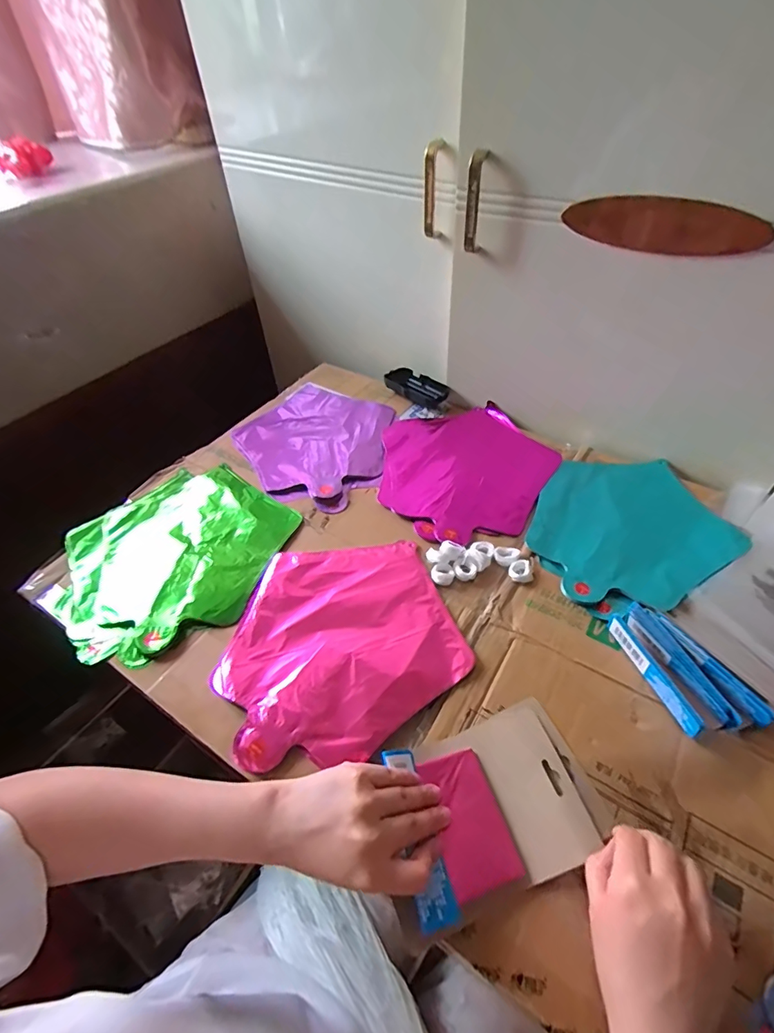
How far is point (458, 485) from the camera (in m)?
0.635
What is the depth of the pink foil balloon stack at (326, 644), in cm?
47.1
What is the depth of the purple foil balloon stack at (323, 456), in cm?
68.5
